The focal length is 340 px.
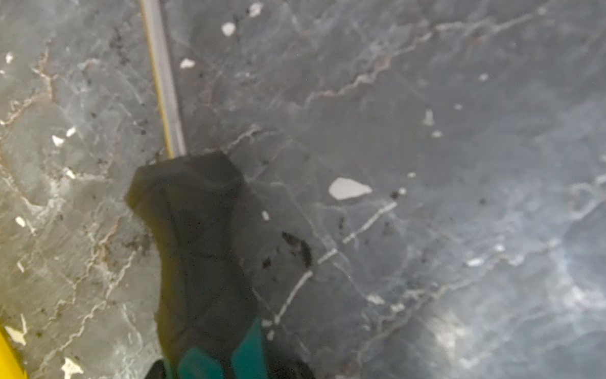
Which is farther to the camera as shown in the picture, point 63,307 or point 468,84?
point 63,307

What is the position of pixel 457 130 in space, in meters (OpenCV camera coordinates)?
(0.033, -0.012, 0.083)

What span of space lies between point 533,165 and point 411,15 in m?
0.04

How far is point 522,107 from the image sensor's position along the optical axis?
81mm

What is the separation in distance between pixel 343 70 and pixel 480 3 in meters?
0.03

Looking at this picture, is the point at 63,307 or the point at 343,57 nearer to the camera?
the point at 343,57

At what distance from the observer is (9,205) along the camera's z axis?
0.10m

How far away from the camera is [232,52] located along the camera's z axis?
8.4 cm

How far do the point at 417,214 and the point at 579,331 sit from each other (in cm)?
4.1

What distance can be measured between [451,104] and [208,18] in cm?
6.0

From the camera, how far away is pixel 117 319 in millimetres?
104

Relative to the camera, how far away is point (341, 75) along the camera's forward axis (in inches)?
3.26

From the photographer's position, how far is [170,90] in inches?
3.43

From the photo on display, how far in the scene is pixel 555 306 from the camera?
89mm

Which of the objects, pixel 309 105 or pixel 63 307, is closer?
pixel 309 105

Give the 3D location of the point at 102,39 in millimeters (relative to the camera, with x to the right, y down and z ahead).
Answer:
(-56, -39, 86)

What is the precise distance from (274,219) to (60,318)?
0.08 metres

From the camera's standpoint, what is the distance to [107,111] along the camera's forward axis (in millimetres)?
90

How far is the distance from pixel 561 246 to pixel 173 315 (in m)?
0.09

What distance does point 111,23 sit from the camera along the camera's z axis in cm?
8.5

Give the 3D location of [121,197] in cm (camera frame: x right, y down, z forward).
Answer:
(-5.5, 0.2, 9.5)
